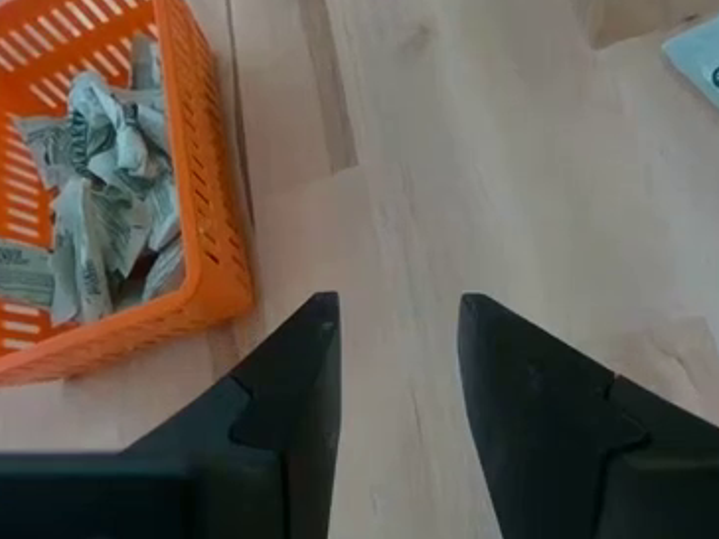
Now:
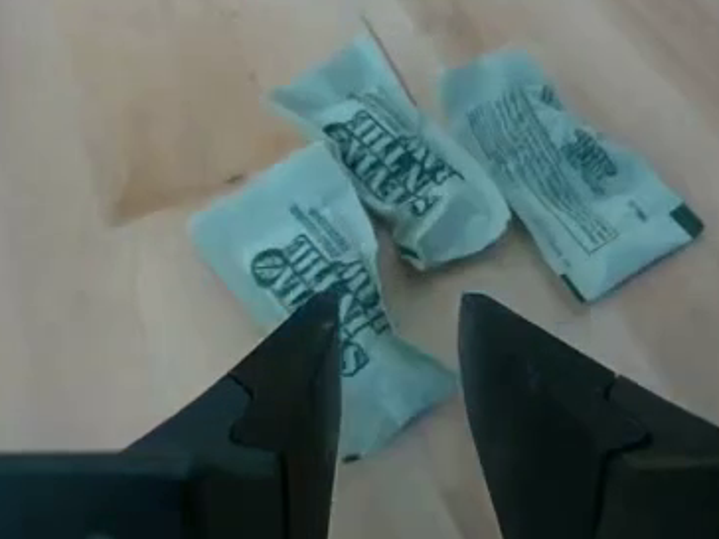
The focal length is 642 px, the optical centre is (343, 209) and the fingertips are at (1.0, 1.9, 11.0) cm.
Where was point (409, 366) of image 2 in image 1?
out of view
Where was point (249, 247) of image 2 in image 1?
[710, 63]
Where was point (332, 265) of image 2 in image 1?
out of view
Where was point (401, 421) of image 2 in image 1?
out of view
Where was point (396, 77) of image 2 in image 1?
out of view
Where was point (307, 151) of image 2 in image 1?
out of view
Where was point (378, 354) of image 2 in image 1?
out of view
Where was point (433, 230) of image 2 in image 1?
out of view
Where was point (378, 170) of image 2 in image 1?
out of view
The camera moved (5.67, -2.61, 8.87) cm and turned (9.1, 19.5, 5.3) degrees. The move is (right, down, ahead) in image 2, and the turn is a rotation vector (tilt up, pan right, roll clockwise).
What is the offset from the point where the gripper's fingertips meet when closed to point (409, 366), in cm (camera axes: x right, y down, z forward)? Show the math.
In image 1: out of view, so can't triangulate
Depth ≈ 11.7 cm
Right of the camera = (x − centre x) × depth / focal length = (409 − 343) × 11.7 / 642 = 1.2 cm
Down from the camera = (y − centre y) × depth / focal length = (366 − 209) × 11.7 / 642 = 2.9 cm
Offset = (right, down, depth) − fingertips = (1.2, 2.9, 11.7) − (1.0, 1.9, 11.0) = (0.2, 1.0, 0.7) cm
Between the fingers? maybe
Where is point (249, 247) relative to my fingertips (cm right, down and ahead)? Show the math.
In image 1: (710, 63)
Lens distortion: small
Corrected for the turn = (710, 63) rotated by (-9.1, -19.5, -5.3) degrees = (446, 159)
Shift in x = 446 − 249 = 197 px
Pixels from centre = 446 − 343 = 103 px
Depth = (focal length × move right − pixels from centre × move ahead) / shift = (642 × 5.67 − 103 × 8.87) / 197 = (3640.14 − 913.61) / 197 = 2726.53 / 197 = 13.8 cm
Right of the camera = (x − centre x) × depth / focal length = (249 − 343) × 13.8 / 642 = -2.0 cm
Down from the camera = (y − centre y) × depth / focal length = (247 − 209) × 13.8 / 642 = 0.8 cm
Offset = (right, down, depth) − fingertips = (-2.0, 0.8, 13.8) − (1.0, 1.9, 11.0) = (-3.0, -1.1, 2.8) cm
Between the fingers? no
